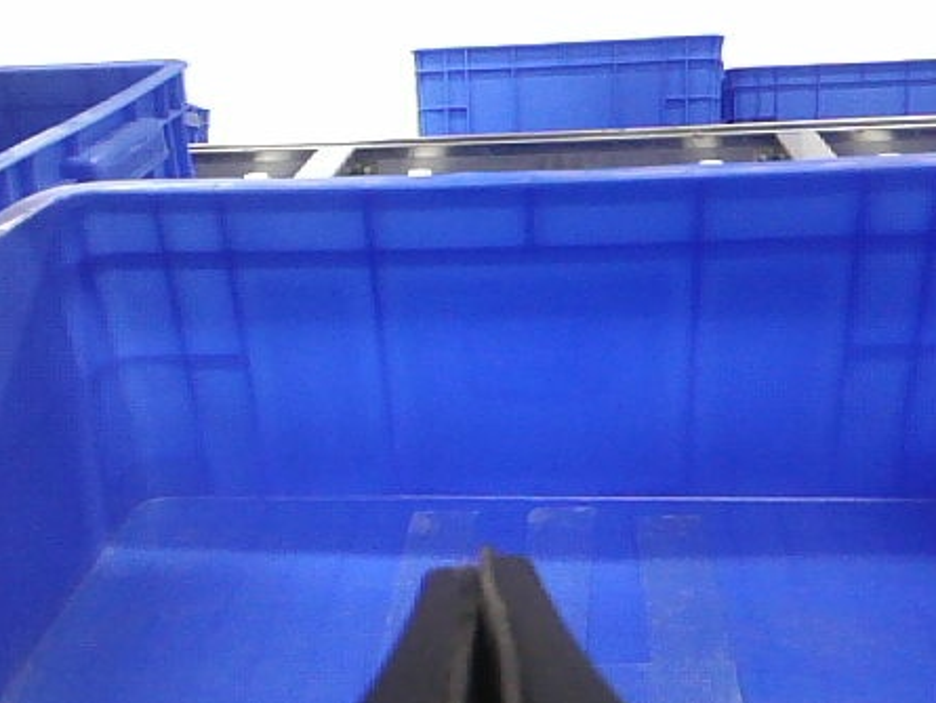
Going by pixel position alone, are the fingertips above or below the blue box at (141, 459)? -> below
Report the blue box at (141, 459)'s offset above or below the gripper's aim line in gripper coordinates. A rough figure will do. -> 15 centimeters down
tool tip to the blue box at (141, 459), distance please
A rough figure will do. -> around 42 centimeters
